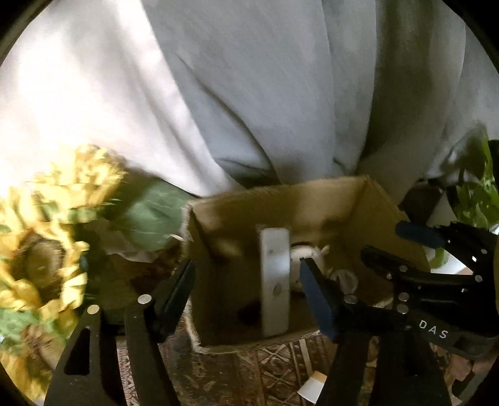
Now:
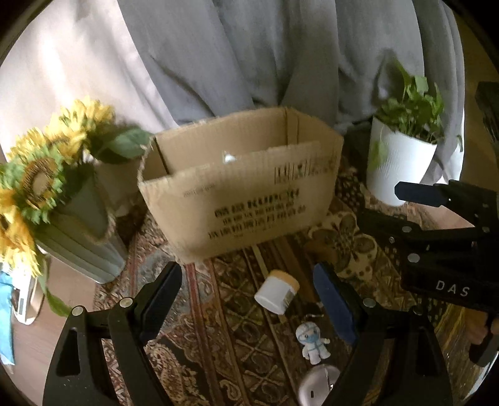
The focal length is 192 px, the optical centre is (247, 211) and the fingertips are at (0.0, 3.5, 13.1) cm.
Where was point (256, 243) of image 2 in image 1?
[303, 336]
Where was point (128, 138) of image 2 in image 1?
[151, 211]
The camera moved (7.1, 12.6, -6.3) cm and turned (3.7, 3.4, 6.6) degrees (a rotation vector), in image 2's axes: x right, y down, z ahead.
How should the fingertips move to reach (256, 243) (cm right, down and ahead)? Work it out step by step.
Match in image 1: (303, 336)
Lens distortion: too large to triangulate
Depth by eye ≈ 26.9 cm
Right of the camera = (x − centre x) × depth ÷ focal length = (256 − 247) × 26.9 ÷ 192 = 1.3 cm
Down from the camera = (y − centre y) × depth ÷ focal length = (243 − 211) × 26.9 ÷ 192 = 4.5 cm
From the fingertips = (right, down, depth) − fingertips = (1.3, 4.5, 26.9) − (0.0, 3.5, 13.1) = (1.3, 1.0, 13.8) cm
If I closed now, would that point be between the fingertips? no
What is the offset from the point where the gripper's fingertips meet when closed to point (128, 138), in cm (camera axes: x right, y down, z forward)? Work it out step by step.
Match in image 1: (151, 211)
Lens distortion: too large to triangulate
Depth by eye ≈ 22.2 cm
Right of the camera ≈ -17.1 cm
Down from the camera ≈ -10.5 cm
From the fingertips = (right, down, depth) − fingertips = (-17.1, -10.5, 22.2) − (0.0, 3.5, 13.1) = (-17.1, -14.0, 9.1) cm
If I closed now, would that point be between the fingertips? no
